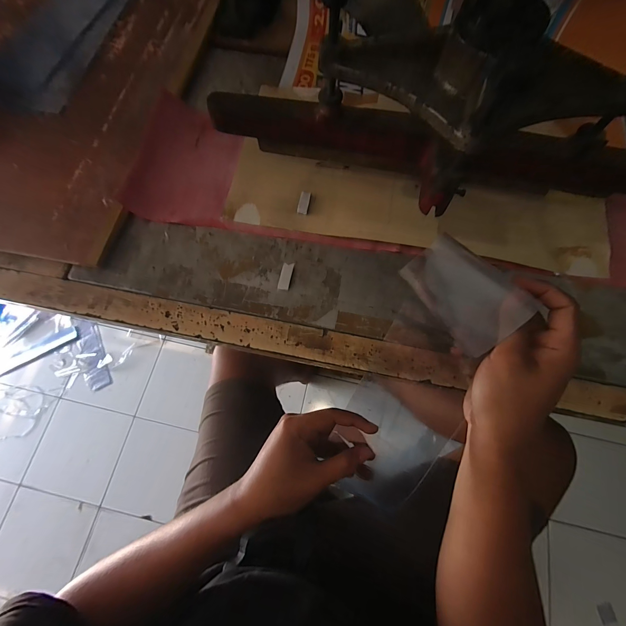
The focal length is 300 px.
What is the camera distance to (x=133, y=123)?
1.303 ft

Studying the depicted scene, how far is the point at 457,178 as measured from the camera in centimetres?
26.5

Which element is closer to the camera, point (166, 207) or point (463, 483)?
point (463, 483)

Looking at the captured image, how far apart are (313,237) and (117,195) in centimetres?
23.9

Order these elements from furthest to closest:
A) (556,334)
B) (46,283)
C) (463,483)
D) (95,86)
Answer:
(95,86), (46,283), (463,483), (556,334)

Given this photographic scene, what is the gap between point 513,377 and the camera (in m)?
0.241

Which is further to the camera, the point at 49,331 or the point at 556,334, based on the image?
the point at 49,331

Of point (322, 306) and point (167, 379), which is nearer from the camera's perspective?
point (322, 306)

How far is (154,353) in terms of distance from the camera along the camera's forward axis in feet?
4.040

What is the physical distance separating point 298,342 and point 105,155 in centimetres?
34.5

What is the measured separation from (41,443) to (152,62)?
1.360 meters

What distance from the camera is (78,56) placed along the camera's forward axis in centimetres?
44.3

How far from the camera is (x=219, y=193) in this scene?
14.80 inches

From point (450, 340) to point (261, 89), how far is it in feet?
1.404

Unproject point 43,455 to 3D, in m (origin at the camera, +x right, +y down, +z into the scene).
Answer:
(-1.006, 0.532, 1.133)

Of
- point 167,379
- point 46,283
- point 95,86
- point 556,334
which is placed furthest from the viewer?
point 167,379

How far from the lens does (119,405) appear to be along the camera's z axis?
3.872ft

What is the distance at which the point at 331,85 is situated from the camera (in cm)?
28.1

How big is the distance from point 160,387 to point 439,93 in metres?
1.264

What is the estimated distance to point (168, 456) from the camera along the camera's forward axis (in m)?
1.177

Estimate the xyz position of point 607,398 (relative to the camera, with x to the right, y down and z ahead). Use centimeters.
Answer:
(29.5, 8.6, 30.5)

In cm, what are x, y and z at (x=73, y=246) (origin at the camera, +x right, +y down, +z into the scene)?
(-27.5, -7.6, 34.9)

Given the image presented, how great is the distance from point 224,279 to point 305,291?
0.093m
